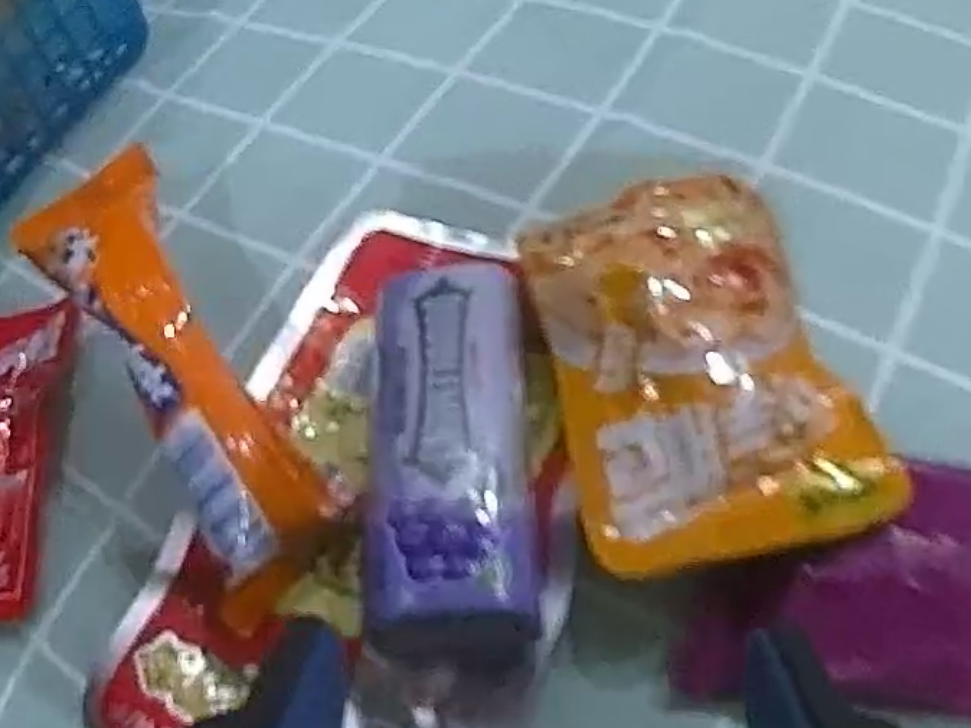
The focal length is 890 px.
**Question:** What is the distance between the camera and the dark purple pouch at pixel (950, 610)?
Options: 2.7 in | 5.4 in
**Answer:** 5.4 in

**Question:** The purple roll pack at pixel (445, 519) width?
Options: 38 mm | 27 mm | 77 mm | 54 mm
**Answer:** 27 mm

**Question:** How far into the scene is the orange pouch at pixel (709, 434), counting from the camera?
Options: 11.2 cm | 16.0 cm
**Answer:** 16.0 cm

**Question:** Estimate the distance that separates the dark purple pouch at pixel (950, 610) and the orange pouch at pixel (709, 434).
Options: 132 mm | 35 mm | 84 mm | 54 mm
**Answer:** 54 mm

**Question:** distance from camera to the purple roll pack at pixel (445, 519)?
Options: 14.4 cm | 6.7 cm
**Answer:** 14.4 cm

